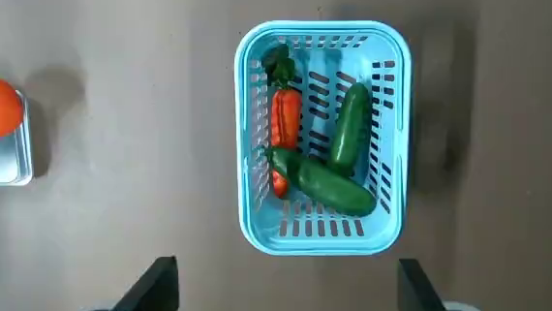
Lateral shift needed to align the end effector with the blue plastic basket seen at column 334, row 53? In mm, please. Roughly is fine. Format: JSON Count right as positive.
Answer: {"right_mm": 42}
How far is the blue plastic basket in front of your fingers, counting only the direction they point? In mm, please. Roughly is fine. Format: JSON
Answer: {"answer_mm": 428}
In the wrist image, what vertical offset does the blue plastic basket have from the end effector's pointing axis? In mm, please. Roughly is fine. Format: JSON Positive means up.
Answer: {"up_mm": 122}
